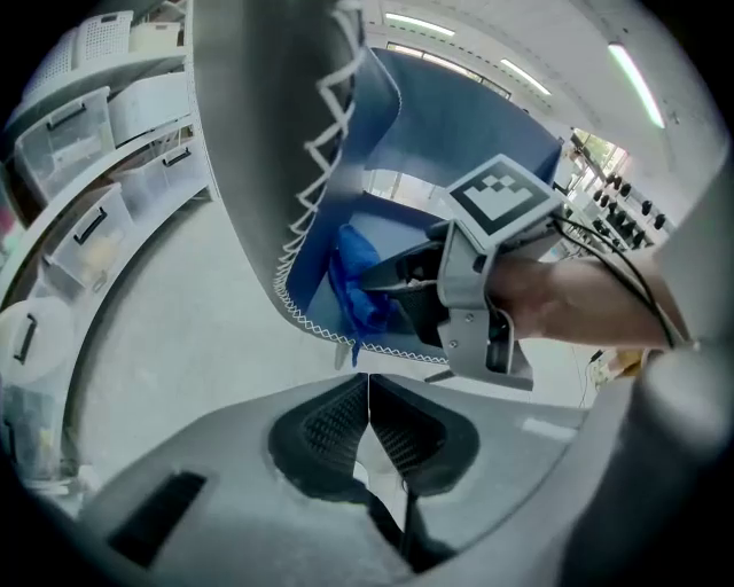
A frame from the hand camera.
the spot at [241, 284] distance to camera (metres) ... 0.638
more distant of the spot at [489, 255] / the spot at [343, 321] ... spot at [343, 321]
camera range to the spot at [505, 241] (metres) ... 0.085
the spot at [496, 226] z distance from camera (metres) ... 0.088
viewer distance to the spot at [490, 338] (metres) ... 0.107
the spot at [461, 201] camera distance (metres) ... 0.107
